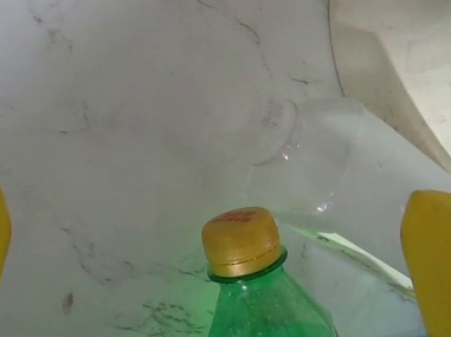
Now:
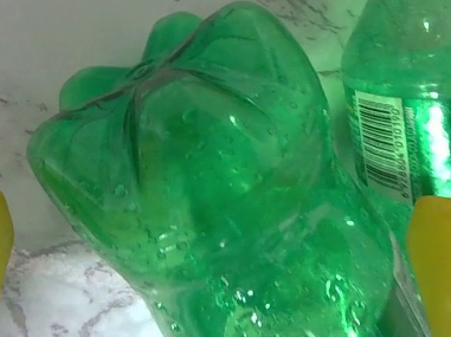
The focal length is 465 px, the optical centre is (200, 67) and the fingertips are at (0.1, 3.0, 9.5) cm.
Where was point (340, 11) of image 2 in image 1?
[201, 313]
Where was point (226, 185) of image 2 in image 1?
out of view
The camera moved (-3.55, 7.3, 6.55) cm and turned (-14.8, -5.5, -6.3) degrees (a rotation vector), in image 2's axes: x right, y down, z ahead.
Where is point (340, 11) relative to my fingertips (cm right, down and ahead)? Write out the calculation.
Same point in image 1: (201, 313)
Lens distortion: small
With the camera's turn undone = (201, 313) rotated by (14.8, 5.5, 6.3) degrees = (225, 177)
Disparity in y = 177 − 11 = 166 px
Pixels from centre = 177 − 67 = 110 px
Depth = (focal length × move down − pixels from centre × move ahead) / disparity = (465 × 7.3 − 110 × 6.55) / 166 = (3394.5 − 720.5) / 166 = 2674 / 166 = 16.1 cm
Right of the camera = (x − centre x) × depth / focal length = (340 − 200) × 16.1 / 465 = 4.8 cm
Down from the camera = (y − centre y) × depth / focal length = (11 − 67) × 16.1 / 465 = -1.9 cm
From the fingertips = (right, down, depth) − fingertips = (4.8, -1.9, 16.1) − (0.1, 3.0, 9.5) = (4.7, -4.9, 6.6) cm
Between the fingers? no
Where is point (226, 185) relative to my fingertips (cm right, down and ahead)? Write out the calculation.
Same point in image 1: out of view, so can't triangulate
Estimated depth ≈ 9.2 cm
Right of the camera = (x − centre x) × depth / focal length = (226 − 200) × 9.2 / 465 = 0.5 cm
Down from the camera = (y − centre y) × depth / focal length = (185 − 67) × 9.2 / 465 = 2.3 cm
From the fingertips = (right, down, depth) − fingertips = (0.5, 2.3, 9.2) − (0.1, 3.0, 9.5) = (0.4, -0.7, -0.3) cm
Between the fingers? yes
